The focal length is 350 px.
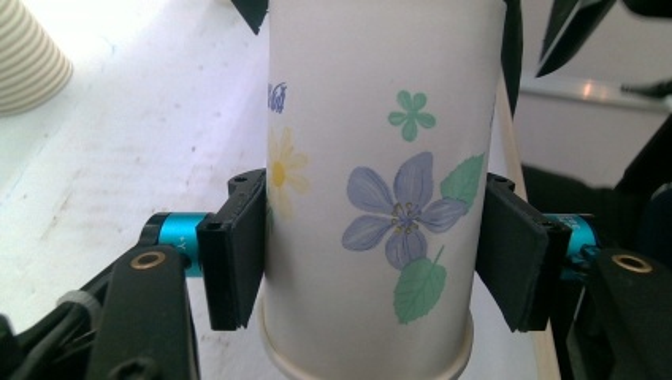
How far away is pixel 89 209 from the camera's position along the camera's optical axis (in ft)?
0.66

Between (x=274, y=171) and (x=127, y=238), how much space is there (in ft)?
0.50

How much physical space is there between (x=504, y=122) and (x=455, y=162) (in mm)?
183

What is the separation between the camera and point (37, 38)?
239mm

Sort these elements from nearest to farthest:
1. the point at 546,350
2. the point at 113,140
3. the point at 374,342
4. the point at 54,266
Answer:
the point at 374,342
the point at 546,350
the point at 54,266
the point at 113,140

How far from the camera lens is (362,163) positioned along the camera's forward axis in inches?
2.70

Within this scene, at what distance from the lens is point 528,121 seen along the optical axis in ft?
3.46

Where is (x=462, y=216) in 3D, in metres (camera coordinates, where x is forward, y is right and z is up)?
(0.075, 0.028, -0.006)

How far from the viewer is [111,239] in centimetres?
19.1

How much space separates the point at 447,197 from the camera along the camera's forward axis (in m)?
0.07

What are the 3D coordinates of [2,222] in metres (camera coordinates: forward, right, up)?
(0.199, -0.194, -0.019)

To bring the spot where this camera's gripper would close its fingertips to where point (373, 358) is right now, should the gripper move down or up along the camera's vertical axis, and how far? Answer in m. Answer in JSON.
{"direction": "down", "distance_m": 0.032}

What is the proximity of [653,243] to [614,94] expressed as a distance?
109.7 centimetres

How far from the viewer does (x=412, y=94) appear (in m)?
0.06

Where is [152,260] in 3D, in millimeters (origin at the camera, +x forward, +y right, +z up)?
(66, -36, -14)

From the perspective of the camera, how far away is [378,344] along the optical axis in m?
0.08

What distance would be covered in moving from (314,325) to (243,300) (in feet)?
0.06

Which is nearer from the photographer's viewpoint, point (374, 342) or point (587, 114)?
point (374, 342)

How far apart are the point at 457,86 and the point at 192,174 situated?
18.6 cm

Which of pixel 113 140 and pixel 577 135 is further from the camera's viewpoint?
pixel 577 135

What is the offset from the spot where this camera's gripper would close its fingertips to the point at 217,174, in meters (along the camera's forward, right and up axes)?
(0.099, -0.083, 0.017)

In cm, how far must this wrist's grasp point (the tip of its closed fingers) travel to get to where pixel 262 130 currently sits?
14.0

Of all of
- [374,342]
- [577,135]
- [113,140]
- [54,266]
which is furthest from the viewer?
[577,135]

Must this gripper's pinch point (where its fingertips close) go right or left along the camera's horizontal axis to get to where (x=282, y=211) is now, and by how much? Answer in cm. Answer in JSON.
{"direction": "left", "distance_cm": 2.2}

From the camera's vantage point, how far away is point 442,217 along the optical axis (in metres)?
0.07

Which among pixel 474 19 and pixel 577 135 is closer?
pixel 474 19

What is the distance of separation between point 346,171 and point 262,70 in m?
0.22
